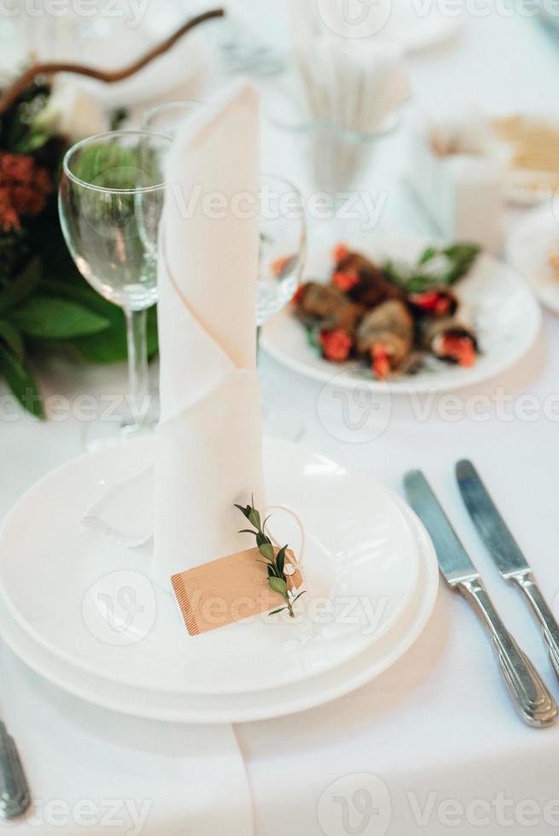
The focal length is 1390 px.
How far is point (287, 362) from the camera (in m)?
1.024
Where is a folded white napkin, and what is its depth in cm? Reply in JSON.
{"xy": [208, 336], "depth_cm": 71.8}
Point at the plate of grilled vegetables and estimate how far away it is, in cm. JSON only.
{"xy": [404, 316], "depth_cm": 105.9}
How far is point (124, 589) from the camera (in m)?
0.790
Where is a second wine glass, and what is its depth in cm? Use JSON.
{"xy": [118, 235], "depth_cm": 86.2}
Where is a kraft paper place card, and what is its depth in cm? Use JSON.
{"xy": [229, 589], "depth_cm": 76.2}
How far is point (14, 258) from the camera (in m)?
1.033
